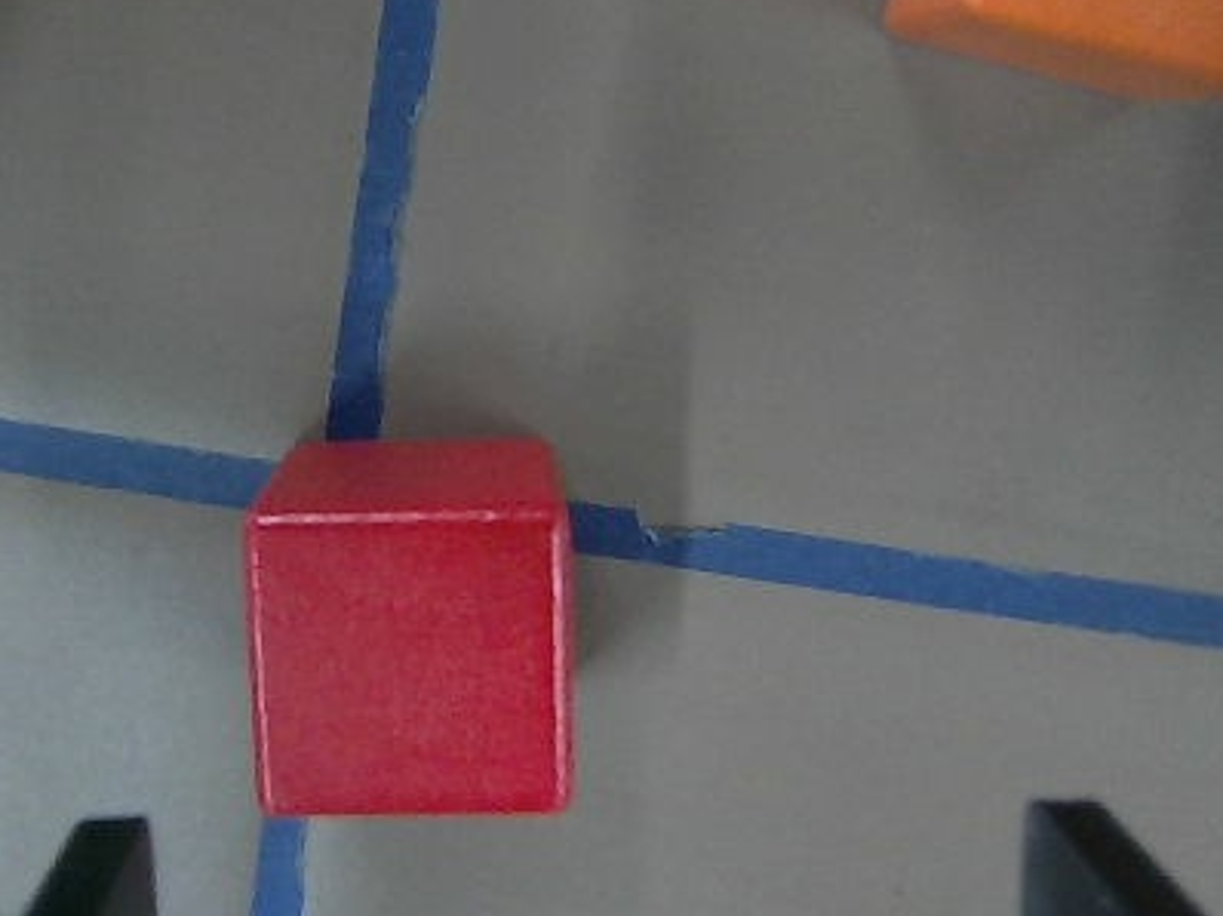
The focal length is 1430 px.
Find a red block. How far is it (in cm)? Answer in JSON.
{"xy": [410, 564], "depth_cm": 21.1}
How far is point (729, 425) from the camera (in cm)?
25.9
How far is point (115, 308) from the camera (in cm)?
26.0
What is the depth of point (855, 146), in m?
0.251
